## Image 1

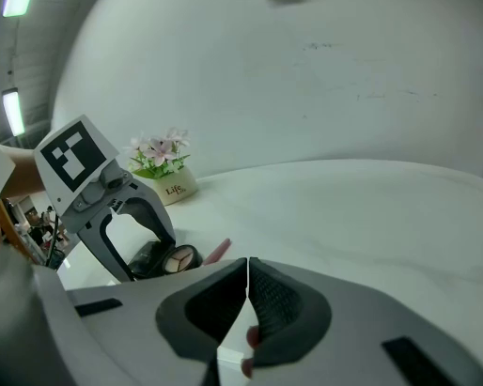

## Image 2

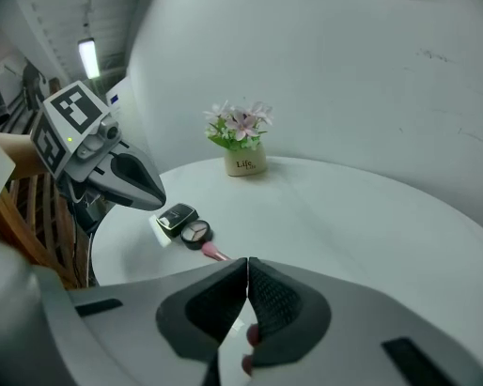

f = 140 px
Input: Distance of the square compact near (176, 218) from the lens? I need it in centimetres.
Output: Depth: 25.0 cm.
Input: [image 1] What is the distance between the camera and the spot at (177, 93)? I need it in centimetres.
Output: That's 41.3 cm.
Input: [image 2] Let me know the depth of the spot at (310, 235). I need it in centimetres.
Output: Maybe 19.2 cm.
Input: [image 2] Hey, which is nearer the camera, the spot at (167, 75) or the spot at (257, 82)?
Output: The spot at (257, 82) is closest.
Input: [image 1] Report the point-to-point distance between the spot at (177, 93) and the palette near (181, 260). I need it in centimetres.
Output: Somewhere around 51.6 cm.
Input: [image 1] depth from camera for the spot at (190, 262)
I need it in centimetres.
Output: The depth is 15.6 cm.
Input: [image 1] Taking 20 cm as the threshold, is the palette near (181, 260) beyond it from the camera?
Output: no
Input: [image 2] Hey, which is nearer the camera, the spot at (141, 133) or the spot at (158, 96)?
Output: The closer one is the spot at (158, 96).
